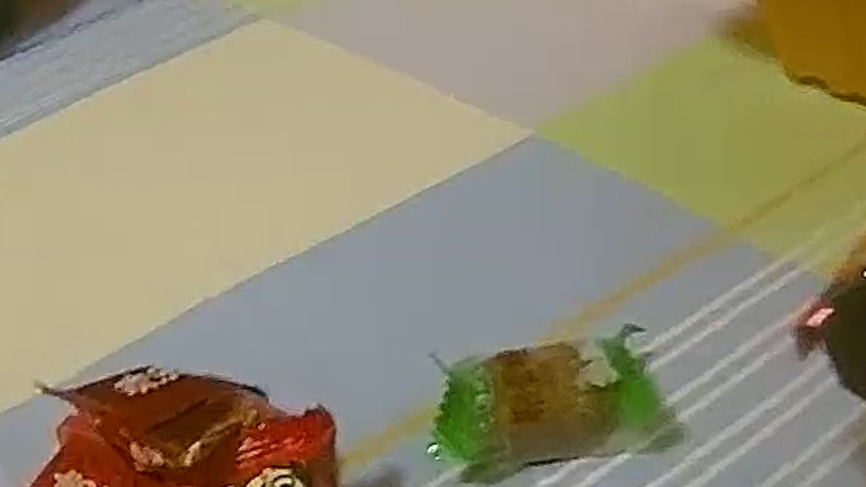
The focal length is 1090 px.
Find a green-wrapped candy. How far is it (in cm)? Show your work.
Pixel: (547, 394)
Edge pixels: (430, 431), (657, 385)
Apparent size = √((657 - 430)² + (431 - 385)²) = 232 px
True size ≈ 4.4 cm
Distance from the camera = focal length · true size / apparent size = 1090 · 4.4 / 232 = 20.7 cm
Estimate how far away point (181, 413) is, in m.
0.193
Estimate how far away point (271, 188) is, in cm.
30.3
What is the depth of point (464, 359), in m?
0.211
